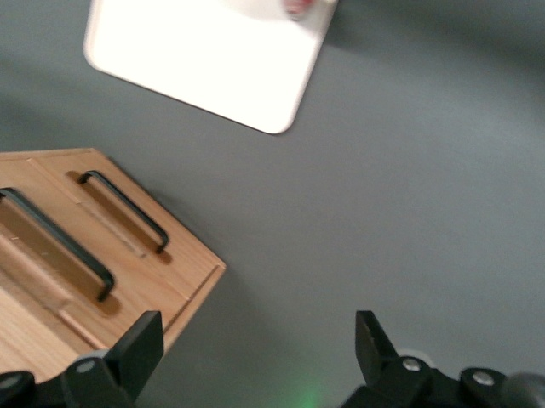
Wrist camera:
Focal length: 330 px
Judging by depth only, is the surface at (287, 290) nearer to the viewer than the surface at (77, 322)?
A. No B. Yes
A
Tell me the distance from the viewpoint to the surface at (265, 234).
A. 30 cm B. 15 cm C. 62 cm D. 7 cm
C
Compare the depth of the surface at (161, 369) and the surface at (486, 351); which is closer to the camera?
A. the surface at (486, 351) B. the surface at (161, 369)
A
The surface at (201, 192) is how far from the camera?
A. 62 cm B. 22 cm C. 31 cm D. 44 cm
A
If you measured straight from the surface at (486, 351) to the surface at (77, 322) with a ruler, what would you get?
A. 120 cm B. 40 cm C. 23 cm D. 69 cm
D
Check whether the distance from the camera to the surface at (264, 79) exceeds 130 cm.
A. Yes B. No
B
